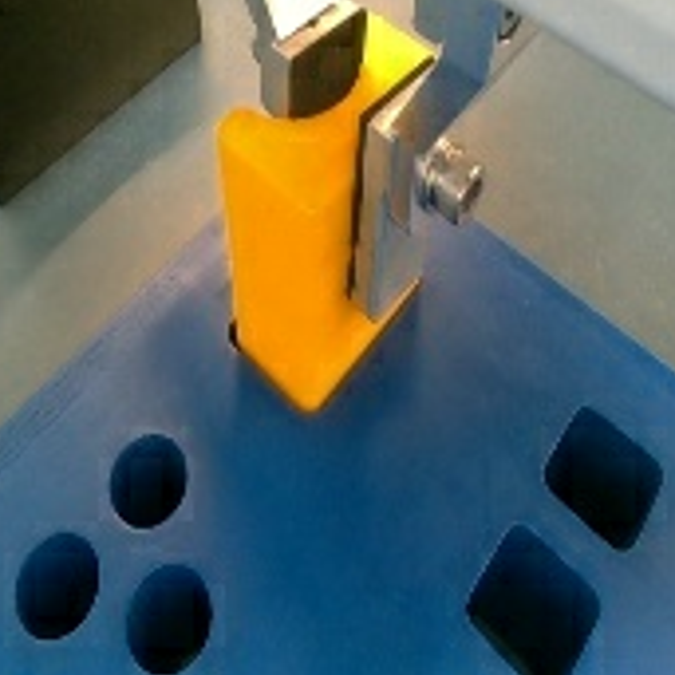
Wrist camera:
Am I right that pixel (657,61) is closer to the camera than pixel (523,400), or not? Answer in JSON.
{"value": true}

If I'm looking through this camera, how far away is pixel (601,471) (mm)? Answer in JSON.
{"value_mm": 165}

Depth of pixel (503,100) from the viewer (mm)? Answer in JSON.
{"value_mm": 293}

Quick check: how far is pixel (601,471) from pixel (523,400) (mm)? Answer in JSON.
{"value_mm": 27}

Does the camera see pixel (282,234) at a greater distance than pixel (262,357)? Answer in JSON.
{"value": false}

Pixel (73,448) — depth (mm)? Answer in JSON.
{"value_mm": 148}

Any idea how far pixel (262,357) is from pixel (282,234) (mm)? Answer in JSON.
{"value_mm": 35}

What's the straight distance from pixel (657,61) over to pixel (73,448) (mm)? Answer in JSON.
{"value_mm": 134}

